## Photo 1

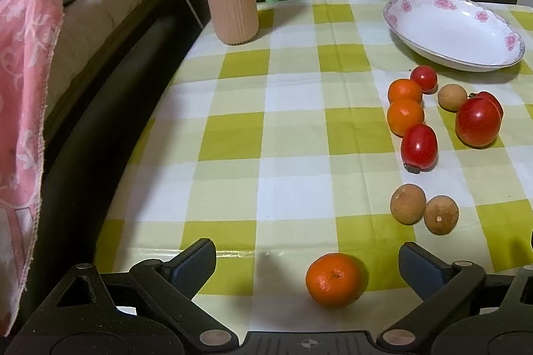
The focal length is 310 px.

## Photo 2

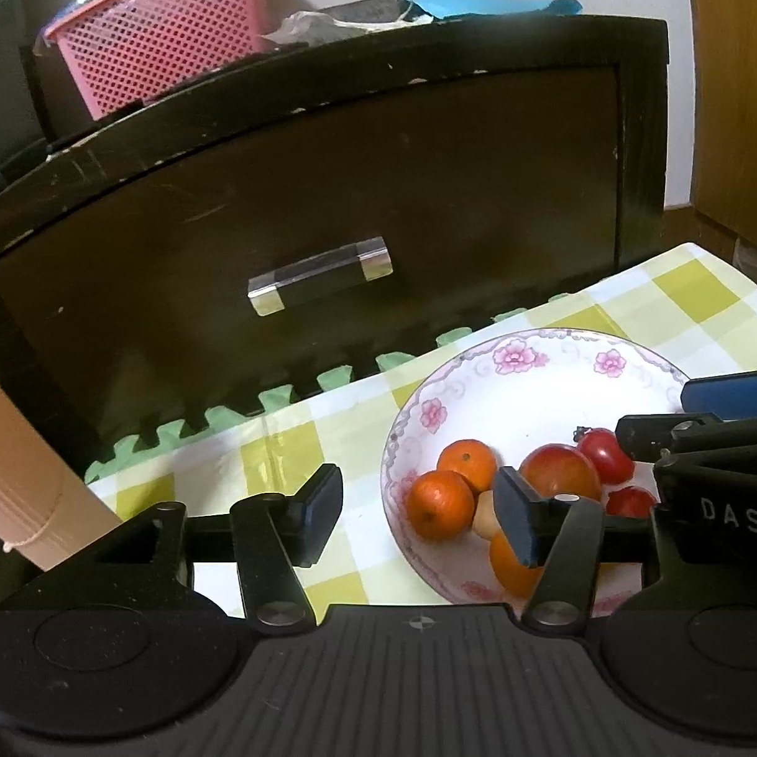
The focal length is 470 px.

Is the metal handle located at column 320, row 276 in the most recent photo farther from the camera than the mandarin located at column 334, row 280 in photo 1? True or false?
true
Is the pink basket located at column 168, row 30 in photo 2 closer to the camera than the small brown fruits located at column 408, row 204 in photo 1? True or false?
false
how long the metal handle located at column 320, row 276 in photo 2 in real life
9.1 centimeters
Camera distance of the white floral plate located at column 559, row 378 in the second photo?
28.4 centimeters
